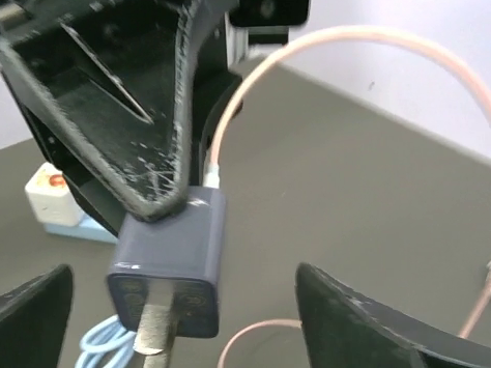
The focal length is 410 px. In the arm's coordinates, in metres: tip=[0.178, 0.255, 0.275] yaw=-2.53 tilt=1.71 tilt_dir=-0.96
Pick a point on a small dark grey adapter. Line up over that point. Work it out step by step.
Small dark grey adapter: pixel (164, 274)
Spot straight below the gripper: (184, 273)
Gap right in the picture ≈ -0.003 m
Gap up in the picture ≈ -0.034 m
Picture right, in the arm's axes = (cos(yaw), sin(yaw)) = (cos(-2.53), sin(-2.53)) = (-0.819, -0.574)
Picture up, in the arm's axes = (-sin(yaw), cos(yaw)) = (0.574, -0.819)
Move = gap right · picture right + gap up · picture up = -0.003 · (-0.819, -0.574) + (-0.034) · (0.574, -0.819) = (-0.017, 0.030) m
New position = tip + move = (0.178, 0.255) + (-0.017, 0.030) = (0.161, 0.285) m
Distance to move = √((-0.017)² + 0.030²) = 0.034 m
Lined up before moving (within 0.02 m)? 0.034 ≥ 0.02, so no
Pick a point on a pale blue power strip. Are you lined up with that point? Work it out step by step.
Pale blue power strip: pixel (89, 230)
Spot straight below the gripper: (184, 273)
Gap right in the picture ≈ -0.133 m
Gap up in the picture ≈ 0.270 m
Picture right, in the arm's axes = (cos(yaw), sin(yaw)) = (cos(-2.53), sin(-2.53)) = (-0.819, -0.574)
Picture up, in the arm's axes = (-sin(yaw), cos(yaw)) = (0.574, -0.819)
Move = gap right · picture right + gap up · picture up = -0.133 · (-0.819, -0.574) + 0.270 · (0.574, -0.819) = (0.264, -0.145) m
New position = tip + move = (0.178, 0.255) + (0.264, -0.145) = (0.442, 0.110) m
Distance to move = √(0.264² + (-0.145)²) = 0.301 m
Lined up (within 0.02 m)? 0.301 ≥ 0.02, so no
